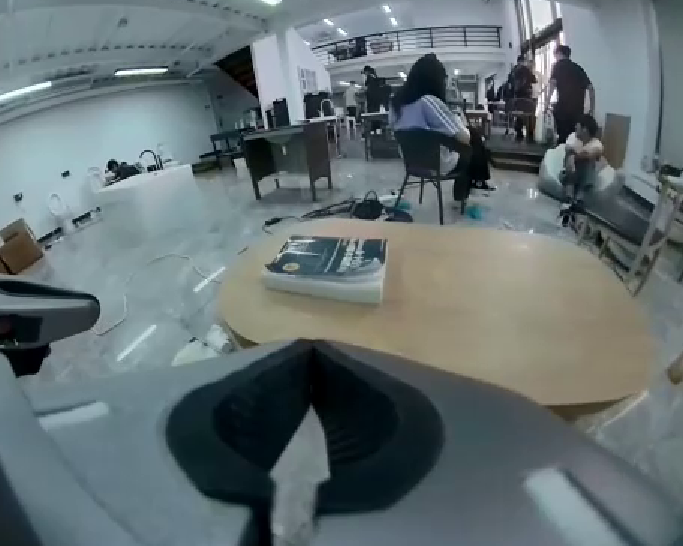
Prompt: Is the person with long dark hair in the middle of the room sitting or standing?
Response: Sitting on a chair

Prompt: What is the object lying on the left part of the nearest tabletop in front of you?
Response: It is a thick book with a dark cover.

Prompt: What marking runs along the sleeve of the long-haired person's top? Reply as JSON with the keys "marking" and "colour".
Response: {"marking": "stripes", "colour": "white"}

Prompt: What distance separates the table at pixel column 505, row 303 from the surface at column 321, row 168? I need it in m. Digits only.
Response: 2.13

